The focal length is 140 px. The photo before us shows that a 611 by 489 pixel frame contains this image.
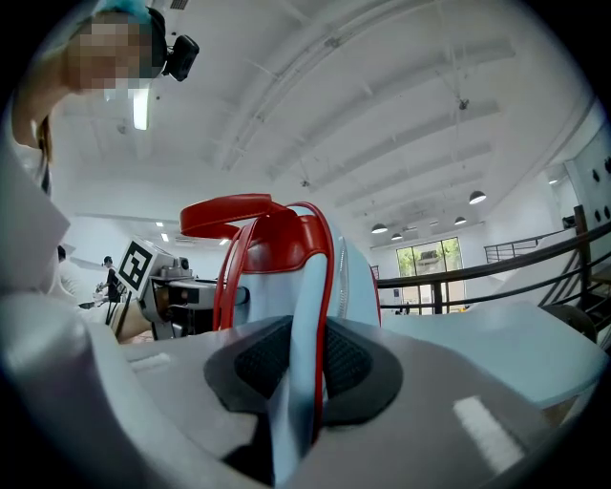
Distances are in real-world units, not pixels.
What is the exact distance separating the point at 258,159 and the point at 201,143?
1.318 m

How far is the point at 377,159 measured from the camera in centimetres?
352.6

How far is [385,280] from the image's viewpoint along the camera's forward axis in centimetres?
118.1

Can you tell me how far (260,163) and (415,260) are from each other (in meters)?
9.389

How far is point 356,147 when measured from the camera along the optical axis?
321.5cm

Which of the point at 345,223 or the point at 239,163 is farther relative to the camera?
the point at 345,223

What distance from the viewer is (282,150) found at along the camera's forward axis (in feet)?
9.904

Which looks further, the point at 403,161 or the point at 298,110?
the point at 403,161

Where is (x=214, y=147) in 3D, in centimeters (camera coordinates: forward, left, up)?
(236.4, 187.3, 198.3)

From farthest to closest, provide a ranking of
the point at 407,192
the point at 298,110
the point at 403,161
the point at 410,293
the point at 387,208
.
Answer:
the point at 410,293, the point at 387,208, the point at 407,192, the point at 403,161, the point at 298,110

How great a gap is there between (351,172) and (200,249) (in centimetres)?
788.1

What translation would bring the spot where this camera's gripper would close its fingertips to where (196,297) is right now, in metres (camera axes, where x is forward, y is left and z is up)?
(0.051, 0.137, -0.018)

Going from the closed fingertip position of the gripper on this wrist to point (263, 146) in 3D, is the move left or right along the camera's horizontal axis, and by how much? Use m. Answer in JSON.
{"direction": "left", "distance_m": 0.926}

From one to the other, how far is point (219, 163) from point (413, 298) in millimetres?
11131

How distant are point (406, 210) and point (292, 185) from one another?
18.887 feet

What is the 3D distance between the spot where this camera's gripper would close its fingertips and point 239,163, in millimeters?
3840

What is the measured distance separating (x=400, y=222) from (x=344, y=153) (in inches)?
222.59

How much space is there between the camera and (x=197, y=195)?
10.707ft

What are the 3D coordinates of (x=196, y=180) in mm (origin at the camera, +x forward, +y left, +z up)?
(2911, 2695, 1553)

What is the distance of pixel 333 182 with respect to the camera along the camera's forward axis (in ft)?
15.077

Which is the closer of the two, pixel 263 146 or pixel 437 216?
pixel 263 146

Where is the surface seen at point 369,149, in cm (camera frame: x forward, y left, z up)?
(328.6, -172.9, 252.8)

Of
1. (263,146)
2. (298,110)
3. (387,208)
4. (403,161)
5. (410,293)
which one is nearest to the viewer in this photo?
(298,110)

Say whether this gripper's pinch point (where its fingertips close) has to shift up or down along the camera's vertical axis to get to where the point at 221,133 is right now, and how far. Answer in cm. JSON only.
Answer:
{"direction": "up", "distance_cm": 211.3}

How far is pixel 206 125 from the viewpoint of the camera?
185.3cm

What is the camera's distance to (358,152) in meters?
3.397

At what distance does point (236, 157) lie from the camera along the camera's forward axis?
8.614 feet
